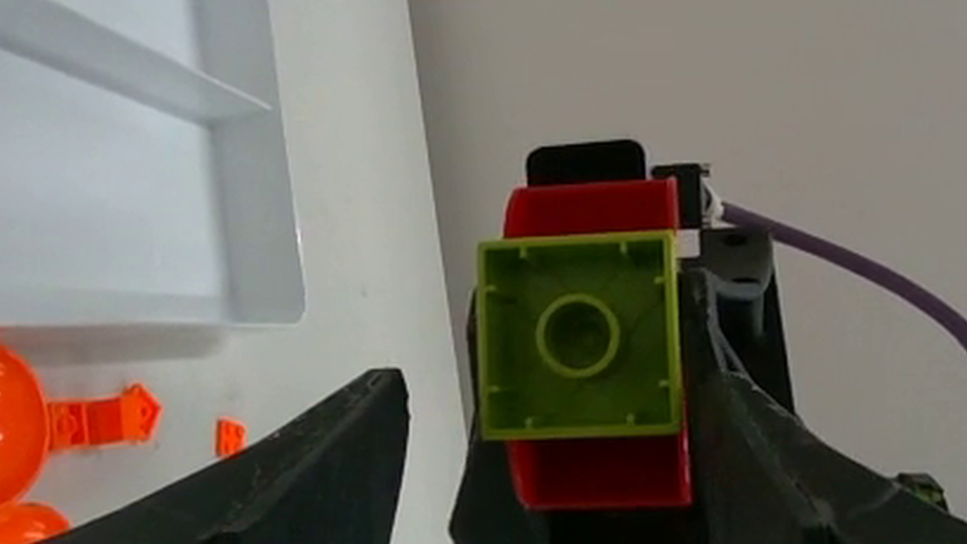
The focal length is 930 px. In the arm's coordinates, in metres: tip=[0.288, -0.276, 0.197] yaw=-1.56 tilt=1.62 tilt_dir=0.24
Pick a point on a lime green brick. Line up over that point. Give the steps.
Lime green brick: at (580, 351)
Going straight down, the gripper lands at: (566, 388)
Error right in the picture ≈ 0.001 m
Error up in the picture ≈ 0.009 m
Picture right, in the arm's axes = (cos(yaw), sin(yaw)) = (cos(-1.56), sin(-1.56)) = (0.011, -1.000)
Picture up, in the arm's axes = (-sin(yaw), cos(yaw)) = (1.000, 0.011)
Move = error right · picture right + error up · picture up = 0.001 · (0.011, -1.000) + 0.009 · (1.000, 0.011) = (0.009, -0.001) m
Goal = tip + move = (0.288, -0.276) + (0.009, -0.001) = (0.297, -0.277) m
Distance to move = √(0.009² + (-0.001)²) = 0.009 m
Lined up before the move (within 0.02 m)? 0.009 < 0.02, so yes
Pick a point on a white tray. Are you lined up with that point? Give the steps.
White tray: at (65, 157)
Going straight down, the gripper lands at: (566, 388)
Error right in the picture ≈ 0.013 m, after correcting for the viewing angle (in raw pixels, the point is left of the landing spot)
Error up in the picture ≈ 0.176 m
Picture right, in the arm's axes = (cos(yaw), sin(yaw)) = (cos(-1.56), sin(-1.56)) = (0.011, -1.000)
Picture up, in the arm's axes = (-sin(yaw), cos(yaw)) = (1.000, 0.011)
Move = error right · picture right + error up · picture up = 0.013 · (0.011, -1.000) + 0.176 · (1.000, 0.011) = (0.176, -0.011) m
Goal = tip + move = (0.288, -0.276) + (0.176, -0.011) = (0.464, -0.287) m
Distance to move = √(0.176² + (-0.011)²) = 0.176 m
Lined up (within 0.02 m)? 0.176 ≥ 0.02, so no
